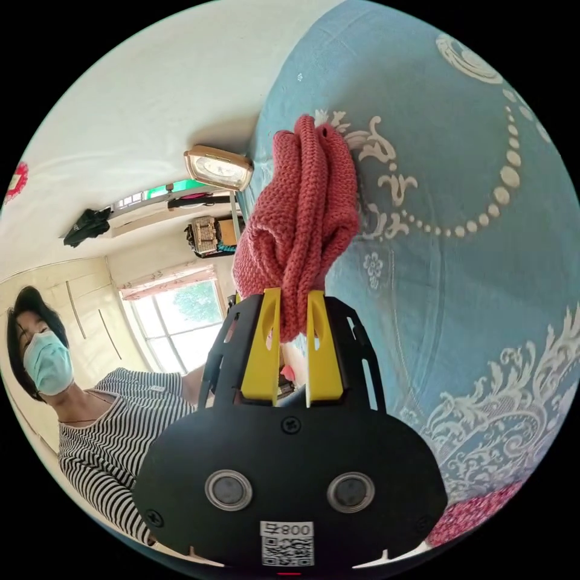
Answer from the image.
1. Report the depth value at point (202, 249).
2.13 m.
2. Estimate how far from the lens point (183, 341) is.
3.47 m.
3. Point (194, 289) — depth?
3.15 m.
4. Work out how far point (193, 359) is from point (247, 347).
4.64 m.
